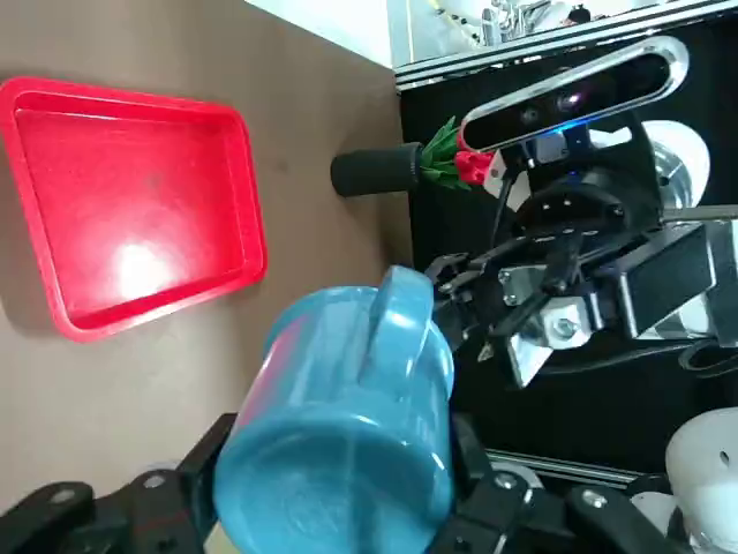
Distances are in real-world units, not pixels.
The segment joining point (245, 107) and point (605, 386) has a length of 44.9 inches.
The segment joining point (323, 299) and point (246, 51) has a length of 28.2 inches.
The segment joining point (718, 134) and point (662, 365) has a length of 22.6 inches.
